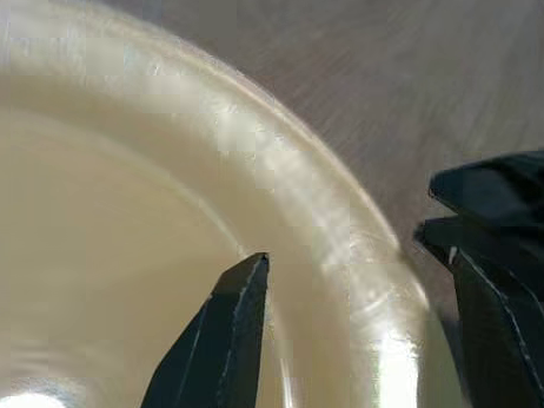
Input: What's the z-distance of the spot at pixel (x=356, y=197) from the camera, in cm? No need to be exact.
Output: 13 cm
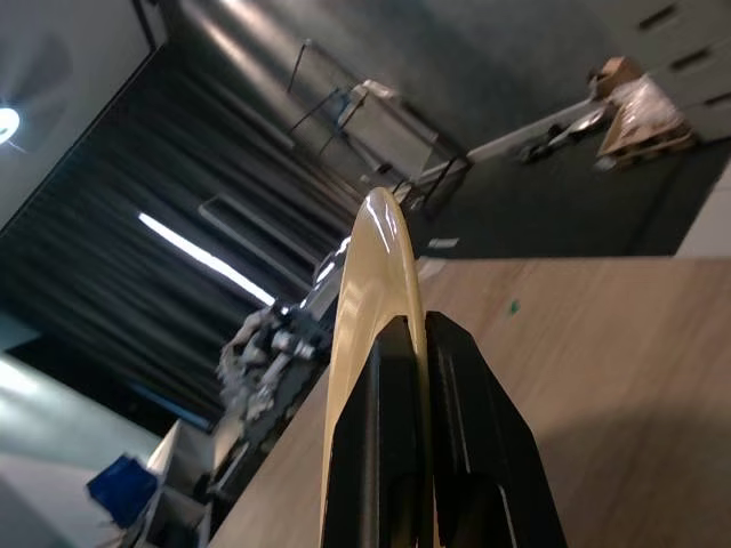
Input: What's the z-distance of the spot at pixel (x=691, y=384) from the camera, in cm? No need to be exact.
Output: 20 cm
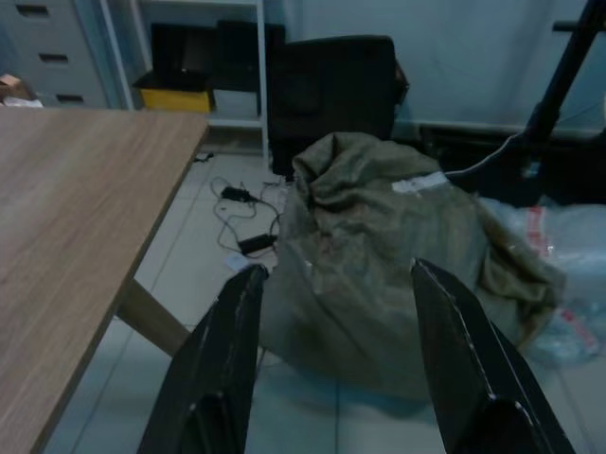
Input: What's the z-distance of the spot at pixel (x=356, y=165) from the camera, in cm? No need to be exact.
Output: 77 cm
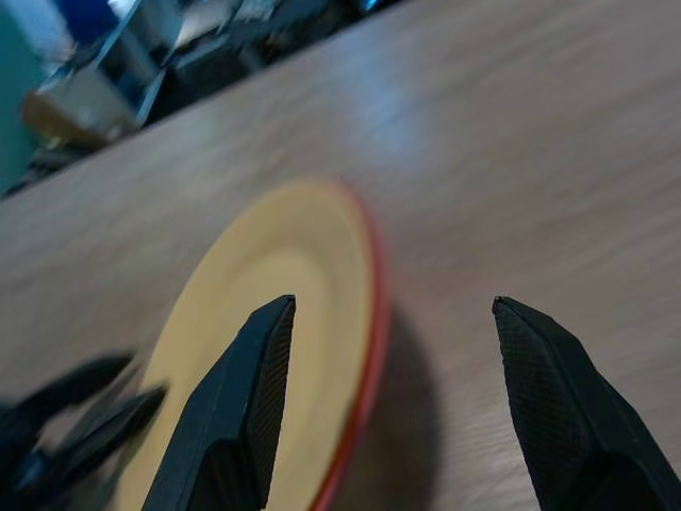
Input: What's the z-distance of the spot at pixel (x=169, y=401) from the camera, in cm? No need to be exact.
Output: 25 cm
